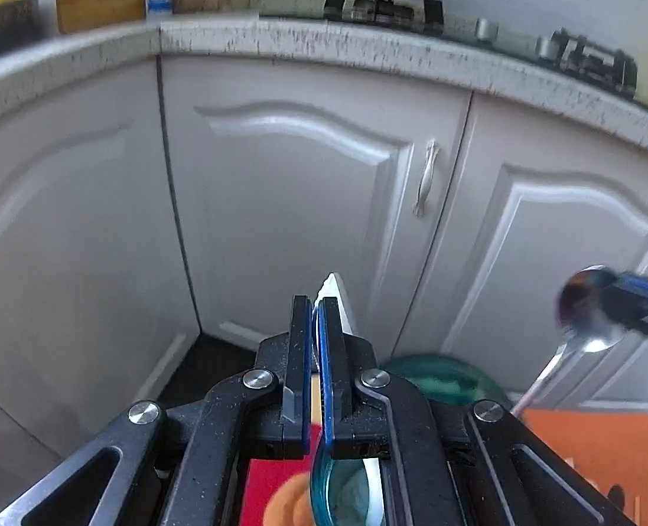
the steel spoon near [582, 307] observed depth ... 12.7 cm
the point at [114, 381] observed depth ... 56.0 cm
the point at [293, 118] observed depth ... 45.8 cm
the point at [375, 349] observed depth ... 71.8 cm
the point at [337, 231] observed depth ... 55.7 cm
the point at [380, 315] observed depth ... 64.9 cm
